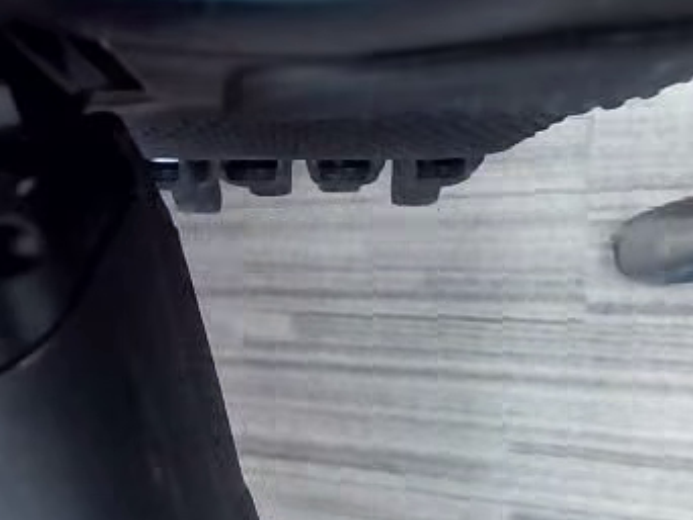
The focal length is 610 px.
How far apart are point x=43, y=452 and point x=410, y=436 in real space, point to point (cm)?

56.6 cm.

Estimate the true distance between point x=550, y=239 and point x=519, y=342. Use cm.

9.2 cm.

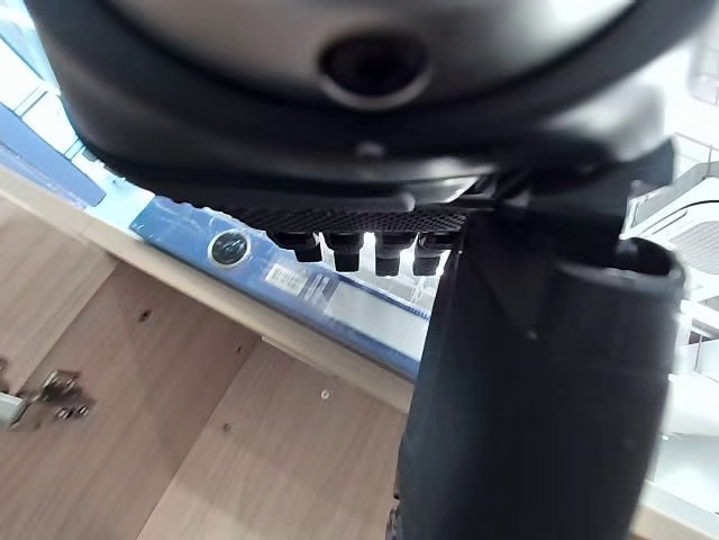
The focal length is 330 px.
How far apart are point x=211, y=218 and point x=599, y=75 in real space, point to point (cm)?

22.5 cm.

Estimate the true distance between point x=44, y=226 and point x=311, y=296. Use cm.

14.3 cm.

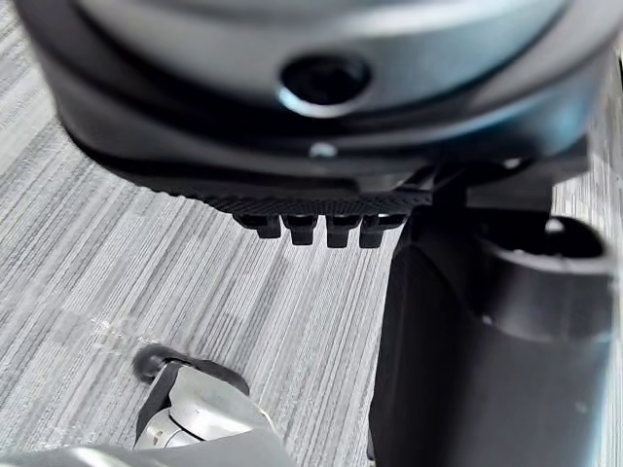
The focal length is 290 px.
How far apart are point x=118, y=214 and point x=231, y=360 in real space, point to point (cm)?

34.2 cm.

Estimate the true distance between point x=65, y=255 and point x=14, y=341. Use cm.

15.7 cm.

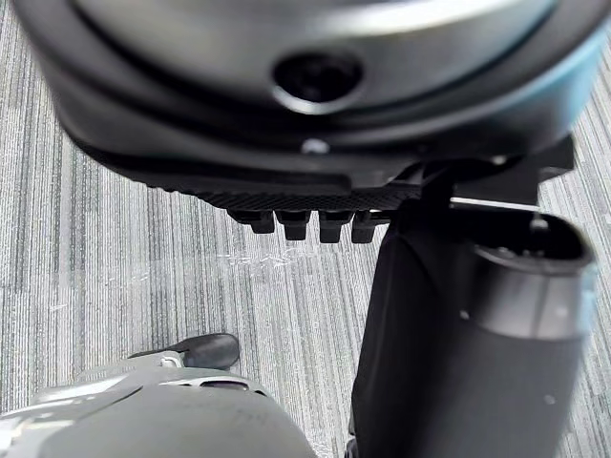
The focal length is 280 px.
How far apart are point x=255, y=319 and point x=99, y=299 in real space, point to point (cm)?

29.6 cm.

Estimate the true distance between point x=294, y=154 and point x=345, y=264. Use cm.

56.9 cm.

